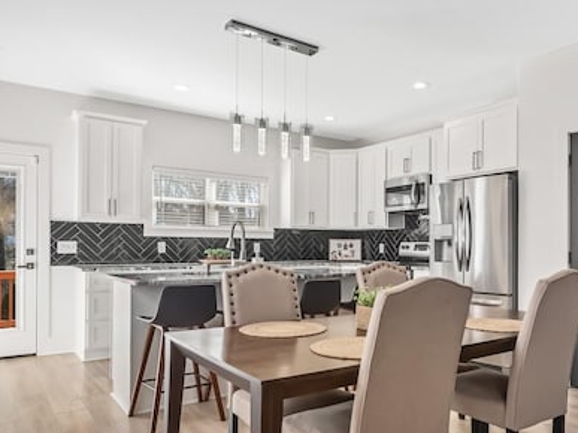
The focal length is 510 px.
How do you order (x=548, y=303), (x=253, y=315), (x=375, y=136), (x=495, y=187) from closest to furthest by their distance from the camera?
(x=548, y=303) → (x=253, y=315) → (x=495, y=187) → (x=375, y=136)

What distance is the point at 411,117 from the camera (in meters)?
5.89

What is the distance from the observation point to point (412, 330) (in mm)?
1500

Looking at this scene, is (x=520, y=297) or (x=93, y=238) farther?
(x=93, y=238)

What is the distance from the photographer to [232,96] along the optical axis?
5.25m

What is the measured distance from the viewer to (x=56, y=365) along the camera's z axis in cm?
480

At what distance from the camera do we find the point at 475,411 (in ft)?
6.77

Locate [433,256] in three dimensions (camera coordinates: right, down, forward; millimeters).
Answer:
(1403, 382, 4782)

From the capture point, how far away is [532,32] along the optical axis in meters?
3.42

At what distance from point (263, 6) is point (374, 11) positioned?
0.69m

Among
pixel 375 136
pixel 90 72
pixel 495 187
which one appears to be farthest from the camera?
pixel 375 136

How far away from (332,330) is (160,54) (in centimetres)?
289

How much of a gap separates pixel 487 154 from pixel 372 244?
274cm

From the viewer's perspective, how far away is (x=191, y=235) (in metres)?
6.02

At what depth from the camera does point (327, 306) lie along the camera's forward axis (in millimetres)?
3636

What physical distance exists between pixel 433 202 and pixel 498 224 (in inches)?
38.8

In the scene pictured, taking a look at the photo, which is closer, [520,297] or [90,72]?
[520,297]

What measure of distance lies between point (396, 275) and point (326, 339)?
3.95ft

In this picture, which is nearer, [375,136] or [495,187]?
[495,187]

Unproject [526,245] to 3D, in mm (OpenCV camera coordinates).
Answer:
(1889, 229, 3848)

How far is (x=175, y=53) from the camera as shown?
13.7ft

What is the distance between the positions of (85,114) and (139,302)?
2473 millimetres

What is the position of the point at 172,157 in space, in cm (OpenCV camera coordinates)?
(-126, -64, 594)
